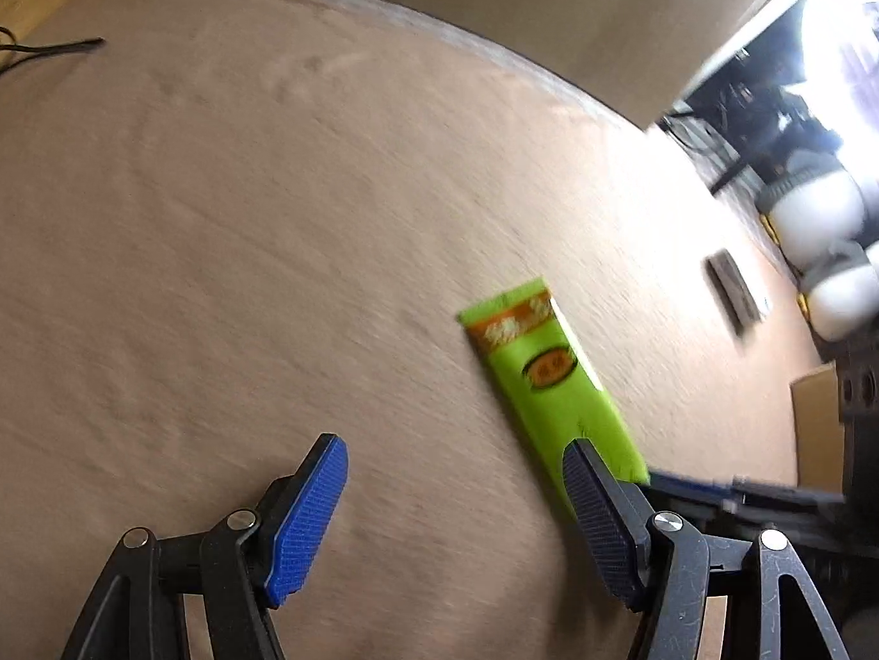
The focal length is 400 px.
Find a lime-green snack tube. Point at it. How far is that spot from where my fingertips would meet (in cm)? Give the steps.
Where the fingertips would meet: at (455, 439), depth ≈ 13.1 cm
Lime-green snack tube: at (519, 330), depth ≈ 16.7 cm
Forward = object depth - fingertip depth = 16.7 - 13.1 = 3.6 cm
Right of the fingertips ≈ 2.7 cm
Down from the fingertips ≈ -3.7 cm
Distance = √(forward² + right² + down²) = √(3.6² + 2.7² + (-3.7)²) = 5.8 cm
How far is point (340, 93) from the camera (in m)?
0.187
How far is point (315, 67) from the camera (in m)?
0.186
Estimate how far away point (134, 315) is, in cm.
11.0
